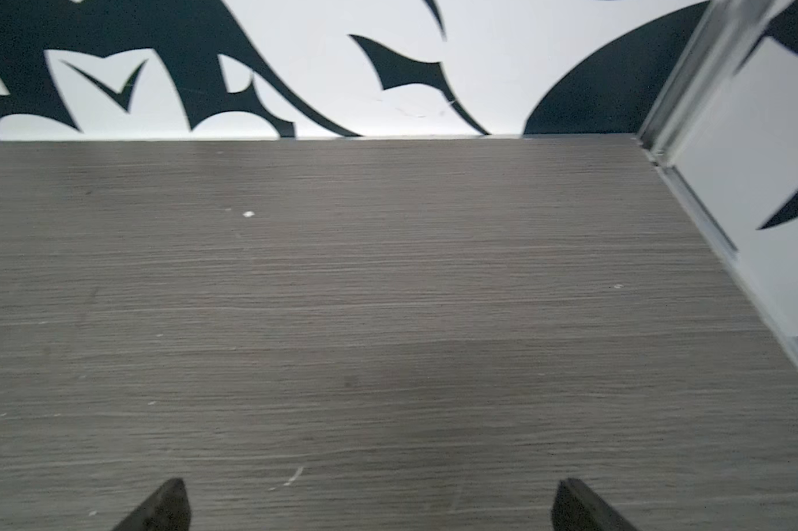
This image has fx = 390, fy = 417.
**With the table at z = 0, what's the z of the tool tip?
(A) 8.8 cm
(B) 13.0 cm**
(B) 13.0 cm

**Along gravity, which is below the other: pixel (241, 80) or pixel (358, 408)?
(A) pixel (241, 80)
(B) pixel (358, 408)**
(B) pixel (358, 408)

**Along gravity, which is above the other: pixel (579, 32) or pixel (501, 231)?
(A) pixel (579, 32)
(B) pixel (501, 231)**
(A) pixel (579, 32)

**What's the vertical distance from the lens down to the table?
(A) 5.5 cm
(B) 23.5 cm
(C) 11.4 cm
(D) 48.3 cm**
(B) 23.5 cm

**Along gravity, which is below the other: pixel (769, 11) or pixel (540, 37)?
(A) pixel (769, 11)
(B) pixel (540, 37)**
(B) pixel (540, 37)

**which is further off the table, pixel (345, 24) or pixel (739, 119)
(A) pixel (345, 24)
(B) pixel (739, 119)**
(A) pixel (345, 24)

